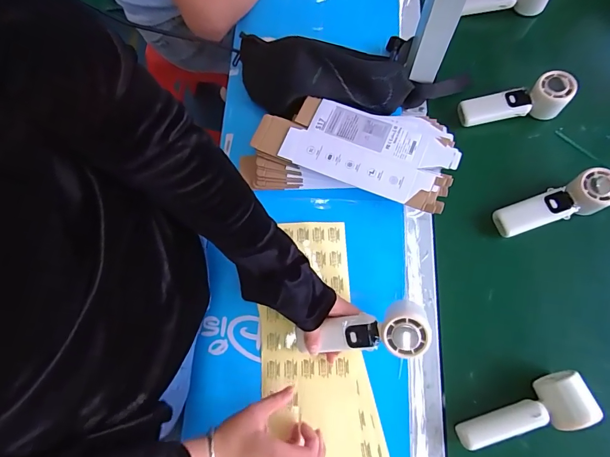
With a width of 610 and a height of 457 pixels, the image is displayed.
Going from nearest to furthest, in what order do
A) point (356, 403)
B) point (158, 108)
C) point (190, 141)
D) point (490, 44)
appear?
point (158, 108) < point (190, 141) < point (356, 403) < point (490, 44)

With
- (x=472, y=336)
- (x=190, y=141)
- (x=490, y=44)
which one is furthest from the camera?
(x=490, y=44)

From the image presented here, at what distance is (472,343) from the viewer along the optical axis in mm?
549

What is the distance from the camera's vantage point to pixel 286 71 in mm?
603

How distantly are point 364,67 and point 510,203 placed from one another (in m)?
0.30

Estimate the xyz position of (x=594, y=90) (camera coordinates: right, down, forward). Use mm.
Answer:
(770, -366, 1020)

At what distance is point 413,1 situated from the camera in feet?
2.39

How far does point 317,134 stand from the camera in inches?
22.80

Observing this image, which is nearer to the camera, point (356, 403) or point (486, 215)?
point (356, 403)

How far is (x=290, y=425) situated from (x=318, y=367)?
79mm

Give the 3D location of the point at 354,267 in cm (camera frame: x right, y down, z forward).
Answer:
(7.5, 5.9, 57.3)

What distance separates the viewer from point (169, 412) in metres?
0.41

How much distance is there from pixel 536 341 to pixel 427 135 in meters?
0.33

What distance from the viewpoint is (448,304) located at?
57.7 cm

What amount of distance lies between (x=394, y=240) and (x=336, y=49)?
31.3 centimetres

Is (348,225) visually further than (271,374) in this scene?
Yes

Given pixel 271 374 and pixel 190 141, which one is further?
pixel 271 374

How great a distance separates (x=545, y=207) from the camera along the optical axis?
1.838 feet

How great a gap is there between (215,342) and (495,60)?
76.3 centimetres

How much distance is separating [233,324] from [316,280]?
0.15 metres

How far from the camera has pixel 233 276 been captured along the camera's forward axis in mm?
536

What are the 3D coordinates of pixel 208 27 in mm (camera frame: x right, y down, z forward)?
(-174, -362, 693)

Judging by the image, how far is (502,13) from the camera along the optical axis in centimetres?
72.5
